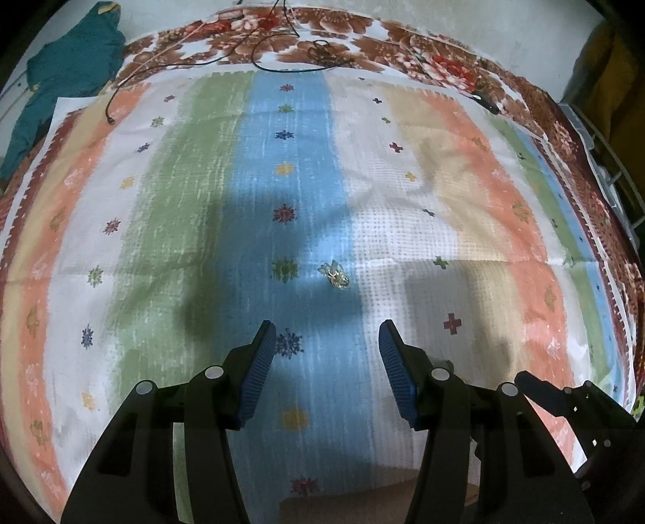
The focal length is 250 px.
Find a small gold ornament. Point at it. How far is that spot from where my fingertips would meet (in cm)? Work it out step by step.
Where the fingertips would meet: pixel (326, 330), depth ~ 13.1 cm
Small gold ornament: pixel (335, 275), depth ~ 20.0 cm
Forward = object depth - fingertip depth = 20.0 - 13.1 = 6.9 cm
Right of the fingertips ~ 0.7 cm
Down from the fingertips ~ -2.7 cm
Distance = sqrt(forward**2 + right**2 + down**2) = sqrt(6.9**2 + 0.7**2 + (-2.7)**2) = 7.4 cm
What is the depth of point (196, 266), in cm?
18.6
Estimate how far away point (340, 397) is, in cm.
16.5
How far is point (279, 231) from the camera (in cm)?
21.1
